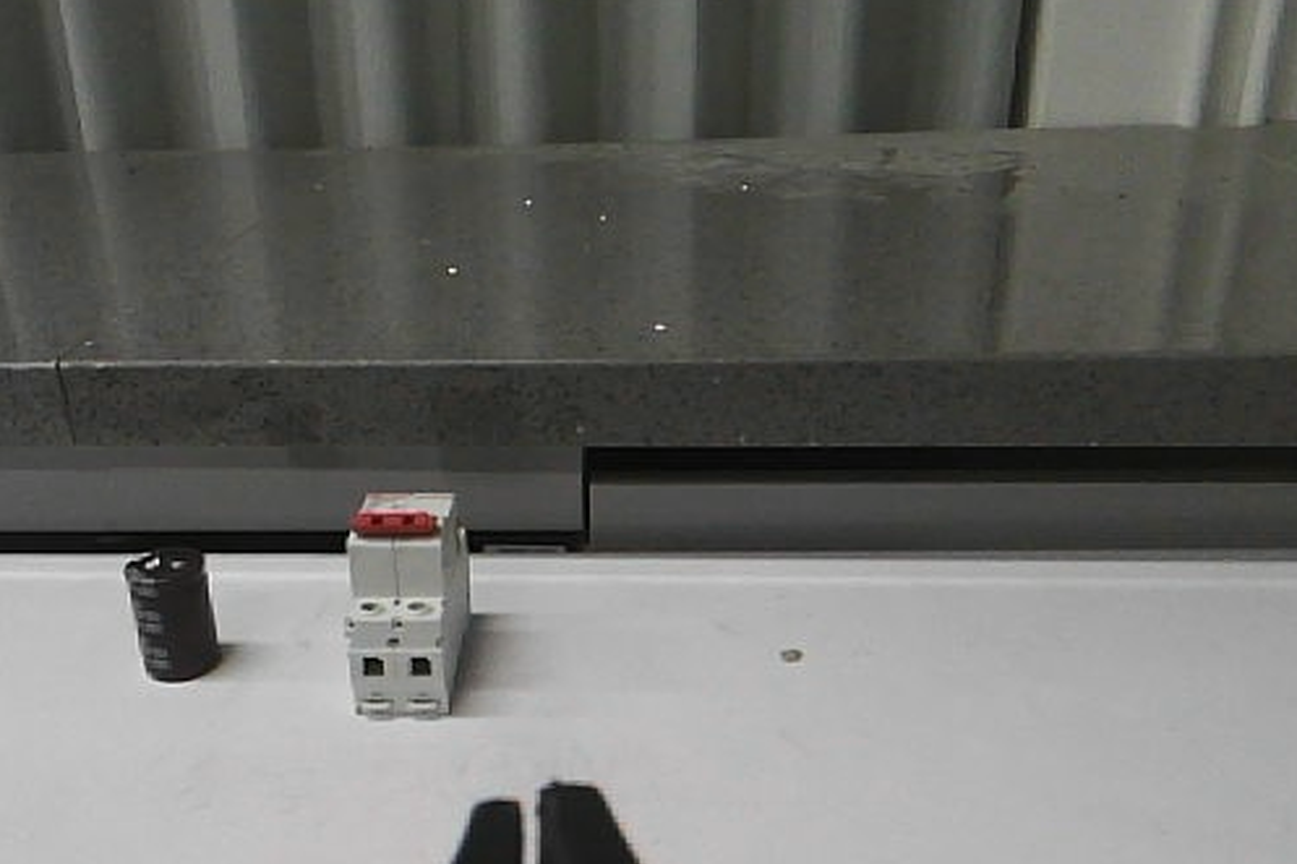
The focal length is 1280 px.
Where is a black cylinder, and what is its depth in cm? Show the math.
Position in the image: (165, 578)
Edge pixels: (161, 552), (187, 680)
Size in the image = sqrt((187 - 161)^2 + (680 - 552)^2) = 131 px
Physical size: about 5.2 cm
Depth = focal length * physical size / size in the image = 1280 * 5.2 / 131 = 50.8 cm
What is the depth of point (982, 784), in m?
0.433
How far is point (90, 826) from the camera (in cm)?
43.1
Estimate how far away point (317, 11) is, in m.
1.042
